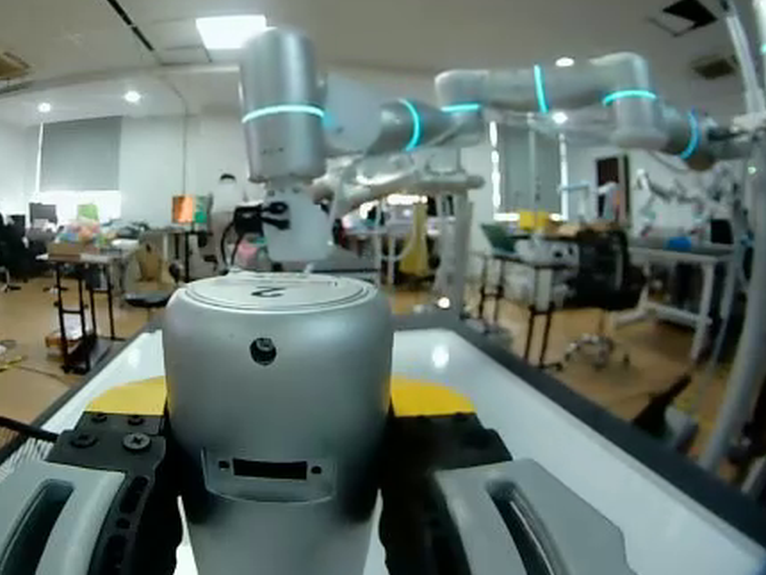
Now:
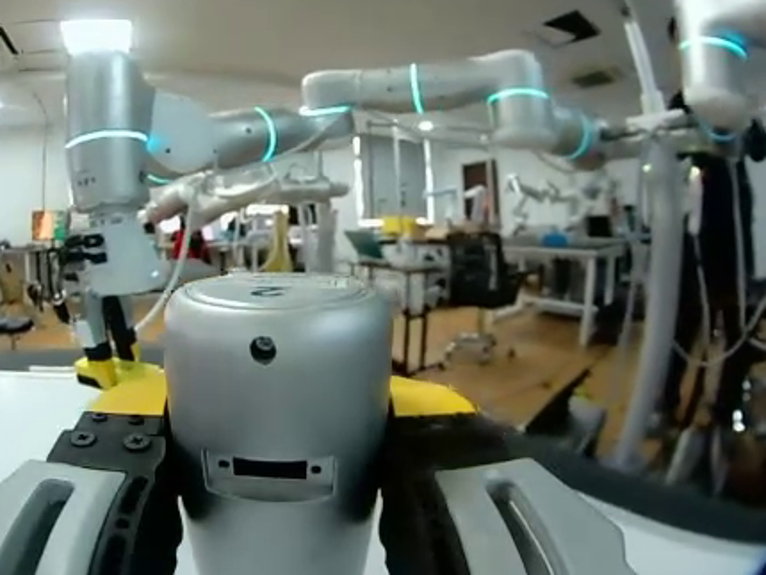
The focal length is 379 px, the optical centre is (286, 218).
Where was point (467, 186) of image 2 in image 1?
[600, 181]
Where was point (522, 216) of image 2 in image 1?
[650, 216]
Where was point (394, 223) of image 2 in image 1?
[529, 217]
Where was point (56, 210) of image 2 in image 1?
[196, 196]
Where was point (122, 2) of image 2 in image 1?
[253, 0]
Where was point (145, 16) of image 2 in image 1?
[277, 13]
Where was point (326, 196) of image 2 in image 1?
[464, 188]
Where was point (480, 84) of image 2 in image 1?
[595, 86]
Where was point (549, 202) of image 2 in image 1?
[676, 202]
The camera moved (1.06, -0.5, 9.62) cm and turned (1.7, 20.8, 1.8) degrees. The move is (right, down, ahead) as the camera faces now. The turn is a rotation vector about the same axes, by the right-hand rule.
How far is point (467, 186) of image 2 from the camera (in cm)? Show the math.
Same point in image 1: (600, 181)
Lens distortion: too large to triangulate
Estimated depth ≈ 527.5 cm
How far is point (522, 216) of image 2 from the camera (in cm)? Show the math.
Same point in image 1: (650, 216)
Lens distortion: too large to triangulate
Estimated depth ≈ 318.3 cm
